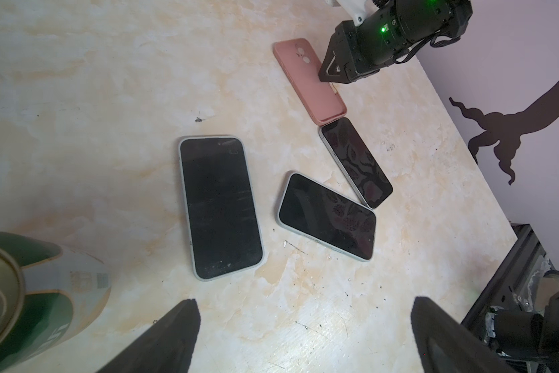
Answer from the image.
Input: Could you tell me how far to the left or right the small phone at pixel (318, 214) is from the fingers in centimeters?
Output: 2.4 centimetres right.
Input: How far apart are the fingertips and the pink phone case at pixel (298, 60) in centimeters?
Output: Roughly 38.6 centimetres.
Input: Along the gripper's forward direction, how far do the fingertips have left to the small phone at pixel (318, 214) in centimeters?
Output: Roughly 19.4 centimetres.
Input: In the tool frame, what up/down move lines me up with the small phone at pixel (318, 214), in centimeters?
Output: 8.3 centimetres down.
